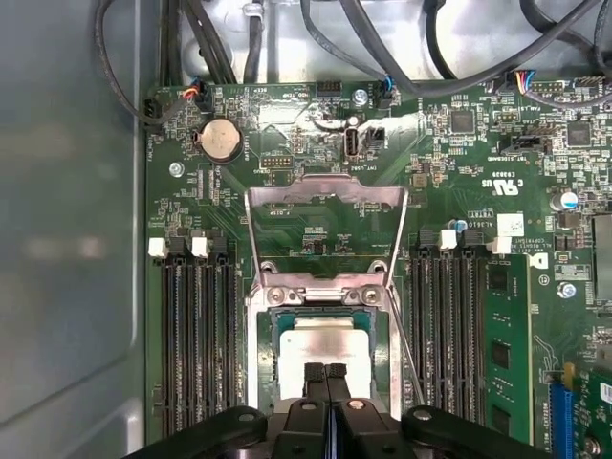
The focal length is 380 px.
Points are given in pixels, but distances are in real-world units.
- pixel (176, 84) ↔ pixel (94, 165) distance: 80mm
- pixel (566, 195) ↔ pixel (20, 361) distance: 229mm
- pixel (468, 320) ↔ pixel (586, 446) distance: 70mm
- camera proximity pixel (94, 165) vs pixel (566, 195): pixel (94, 165)
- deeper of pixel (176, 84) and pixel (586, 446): pixel (176, 84)
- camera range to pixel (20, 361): 115mm
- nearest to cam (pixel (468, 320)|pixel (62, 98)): pixel (62, 98)
